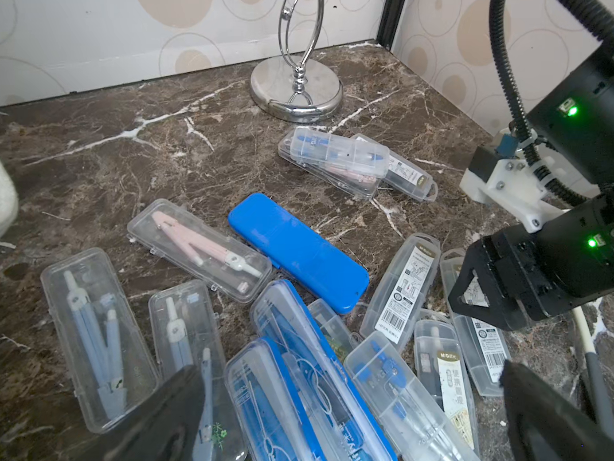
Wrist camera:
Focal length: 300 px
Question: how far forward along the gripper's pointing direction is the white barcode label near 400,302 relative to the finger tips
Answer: 16.0 cm

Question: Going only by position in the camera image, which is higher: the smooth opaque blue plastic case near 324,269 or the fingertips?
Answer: the smooth opaque blue plastic case near 324,269

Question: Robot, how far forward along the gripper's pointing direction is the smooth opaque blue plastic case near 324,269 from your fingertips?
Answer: 17.8 cm

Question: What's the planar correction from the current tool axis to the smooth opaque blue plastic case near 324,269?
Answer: left by 2.7 cm; down by 9.3 cm

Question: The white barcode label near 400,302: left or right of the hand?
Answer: right

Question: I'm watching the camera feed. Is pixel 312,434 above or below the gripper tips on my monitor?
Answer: below

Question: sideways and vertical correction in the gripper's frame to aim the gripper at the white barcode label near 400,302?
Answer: right by 4.9 cm; down by 11.7 cm

